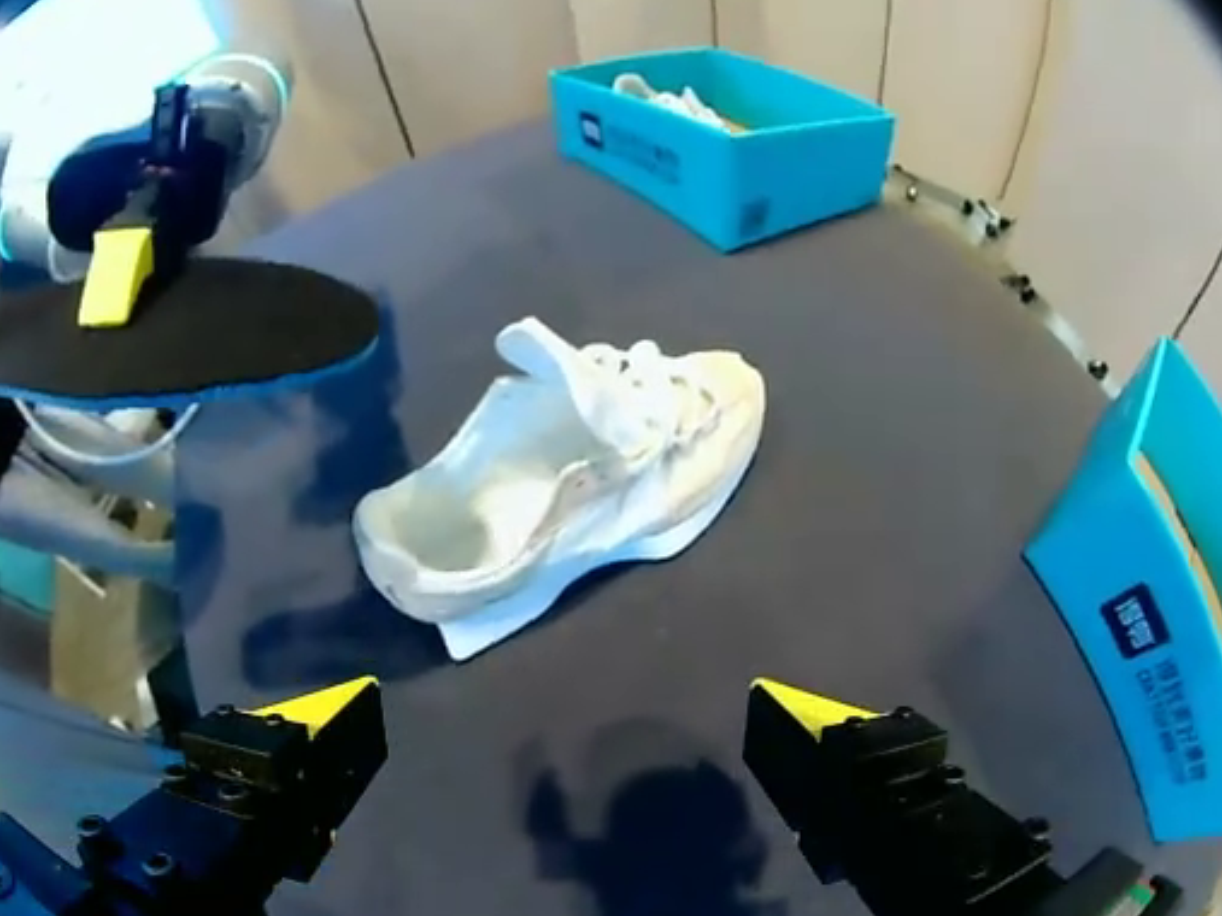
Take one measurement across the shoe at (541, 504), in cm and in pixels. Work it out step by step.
Real span ≈ 20.9 cm
Endpoints: (441, 627), (666, 354)
Apparent span = √((666 - 441)² + (627 - 354)²) = 354 px
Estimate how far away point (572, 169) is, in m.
0.607
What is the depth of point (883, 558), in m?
0.306
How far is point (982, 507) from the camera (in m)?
0.307
